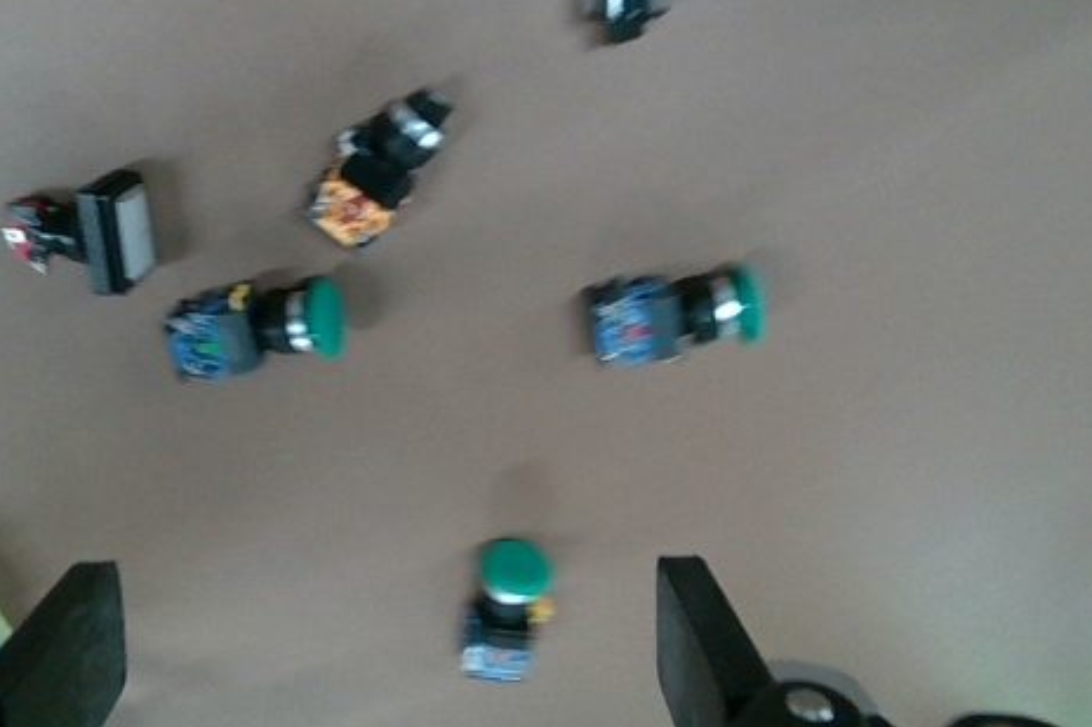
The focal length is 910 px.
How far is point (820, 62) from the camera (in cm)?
41.1
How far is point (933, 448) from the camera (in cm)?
49.1
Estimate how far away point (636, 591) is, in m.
0.52
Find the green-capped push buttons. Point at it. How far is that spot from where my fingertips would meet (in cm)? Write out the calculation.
Where the fingertips would meet: at (390, 575), depth ~ 16.4 cm
Green-capped push buttons: at (669, 311), depth ~ 42.4 cm
Forward = object depth - fingertip depth = 42.4 - 16.4 = 26.0 cm
Right of the fingertips ~ 11.3 cm
Down from the fingertips ~ -2.8 cm
Distance = sqrt(forward**2 + right**2 + down**2) = sqrt(26.0**2 + 11.3**2 + (-2.8)**2) = 28.5 cm
